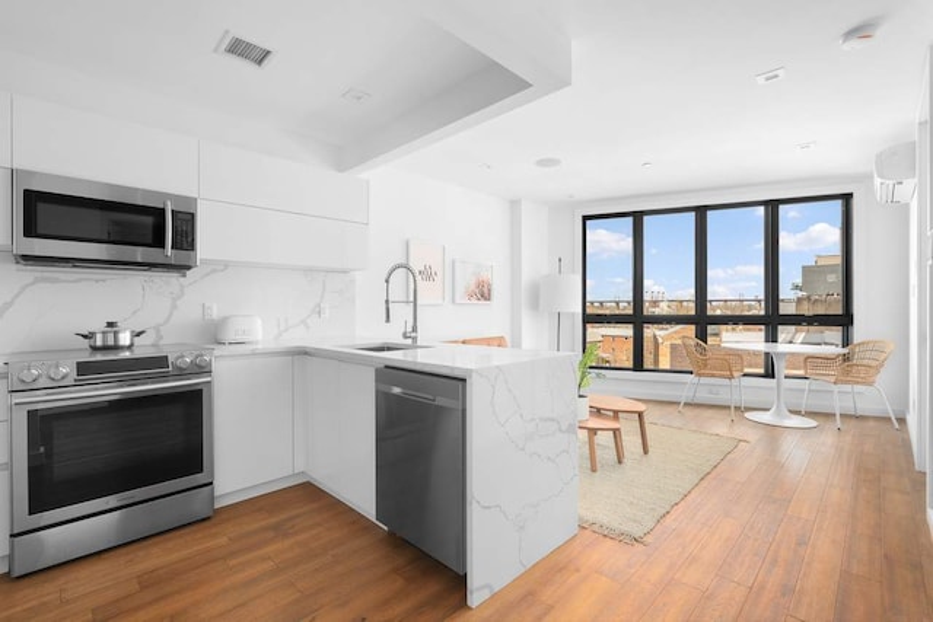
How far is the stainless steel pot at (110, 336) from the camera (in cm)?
248.0
